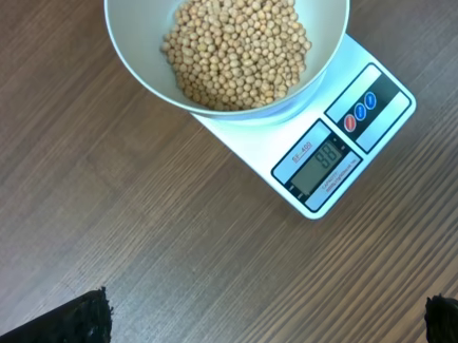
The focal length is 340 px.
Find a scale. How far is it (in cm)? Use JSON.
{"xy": [310, 147], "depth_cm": 30.6}
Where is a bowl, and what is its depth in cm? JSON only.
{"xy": [139, 19], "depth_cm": 26.0}
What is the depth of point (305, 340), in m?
0.31
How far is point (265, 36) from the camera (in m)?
0.28
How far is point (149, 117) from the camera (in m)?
0.33
